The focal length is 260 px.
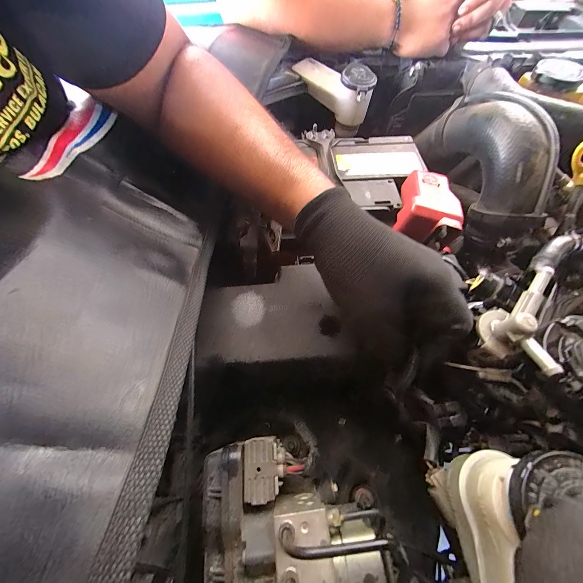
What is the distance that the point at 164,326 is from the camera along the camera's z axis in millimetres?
155

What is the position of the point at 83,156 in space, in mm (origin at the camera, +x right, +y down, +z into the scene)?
(-170, -111, 212)

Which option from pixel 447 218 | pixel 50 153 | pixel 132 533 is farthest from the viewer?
pixel 447 218

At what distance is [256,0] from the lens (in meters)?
0.41

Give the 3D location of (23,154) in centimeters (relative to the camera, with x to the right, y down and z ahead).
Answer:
(-19.4, -9.9, 18.8)

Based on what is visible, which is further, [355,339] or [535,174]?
[535,174]

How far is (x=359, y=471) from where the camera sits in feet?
0.99

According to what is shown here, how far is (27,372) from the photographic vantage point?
107 millimetres

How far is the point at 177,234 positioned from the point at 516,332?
27.1cm

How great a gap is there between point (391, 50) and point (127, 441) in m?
0.64

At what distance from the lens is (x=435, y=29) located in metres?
0.41

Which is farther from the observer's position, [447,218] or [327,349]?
[447,218]

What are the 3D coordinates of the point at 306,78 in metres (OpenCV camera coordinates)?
(0.024, -0.338, 0.412)

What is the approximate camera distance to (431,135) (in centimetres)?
41.8

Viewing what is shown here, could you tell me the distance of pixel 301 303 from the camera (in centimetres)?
25.7

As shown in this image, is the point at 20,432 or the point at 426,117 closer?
the point at 20,432

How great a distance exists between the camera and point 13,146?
18.3cm

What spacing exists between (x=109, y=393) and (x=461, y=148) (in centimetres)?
49.3

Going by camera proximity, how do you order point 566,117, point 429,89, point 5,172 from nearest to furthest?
point 5,172 < point 566,117 < point 429,89

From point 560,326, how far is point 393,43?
51.3cm

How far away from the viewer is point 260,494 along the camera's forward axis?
0.19 metres

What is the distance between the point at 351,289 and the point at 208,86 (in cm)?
21.5

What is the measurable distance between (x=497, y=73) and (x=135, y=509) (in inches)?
24.87
